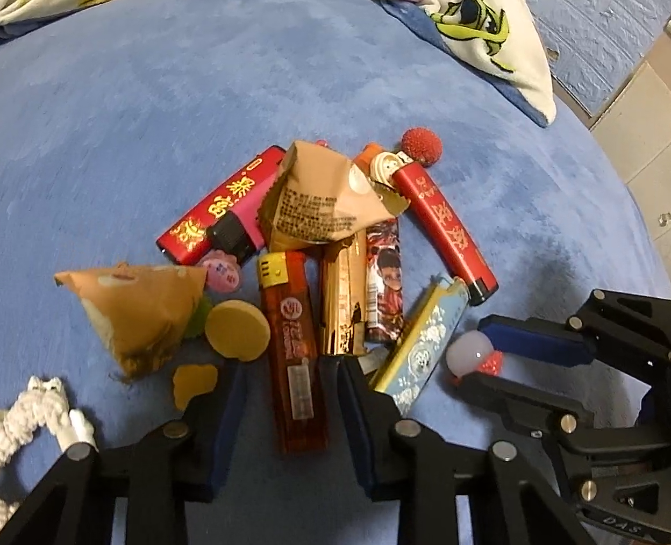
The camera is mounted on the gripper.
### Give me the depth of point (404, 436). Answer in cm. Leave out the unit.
7.5

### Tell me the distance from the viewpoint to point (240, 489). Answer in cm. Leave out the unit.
10.0

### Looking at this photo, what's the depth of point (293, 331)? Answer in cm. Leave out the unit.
12.2

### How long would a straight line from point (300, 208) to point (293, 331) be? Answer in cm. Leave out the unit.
4.5

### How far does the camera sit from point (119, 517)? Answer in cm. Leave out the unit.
8.1

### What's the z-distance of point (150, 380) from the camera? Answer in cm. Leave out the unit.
10.7

